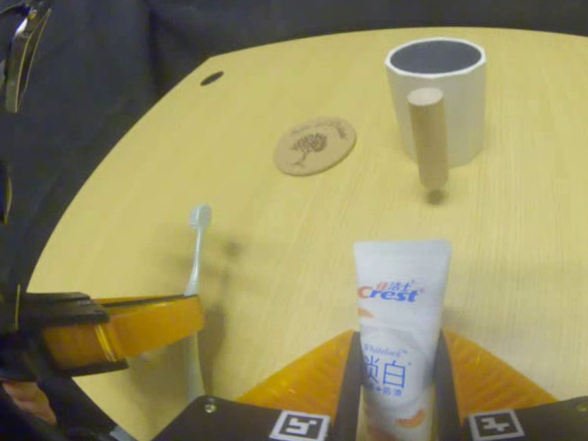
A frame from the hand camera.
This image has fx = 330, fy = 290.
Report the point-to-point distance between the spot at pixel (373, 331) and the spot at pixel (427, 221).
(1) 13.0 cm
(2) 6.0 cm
1
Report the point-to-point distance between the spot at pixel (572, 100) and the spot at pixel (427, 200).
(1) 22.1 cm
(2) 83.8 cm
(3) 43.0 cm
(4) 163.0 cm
1
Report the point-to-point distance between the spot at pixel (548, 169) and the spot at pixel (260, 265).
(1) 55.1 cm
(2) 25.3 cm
2
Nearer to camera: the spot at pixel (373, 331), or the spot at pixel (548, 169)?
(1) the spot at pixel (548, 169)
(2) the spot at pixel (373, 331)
2
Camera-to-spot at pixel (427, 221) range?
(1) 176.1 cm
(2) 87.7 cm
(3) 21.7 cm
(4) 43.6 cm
3
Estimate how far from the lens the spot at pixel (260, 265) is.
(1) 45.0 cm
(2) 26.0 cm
2
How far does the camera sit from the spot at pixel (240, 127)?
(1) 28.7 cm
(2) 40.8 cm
2
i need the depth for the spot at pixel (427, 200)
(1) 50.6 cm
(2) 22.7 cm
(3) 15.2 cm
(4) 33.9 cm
2
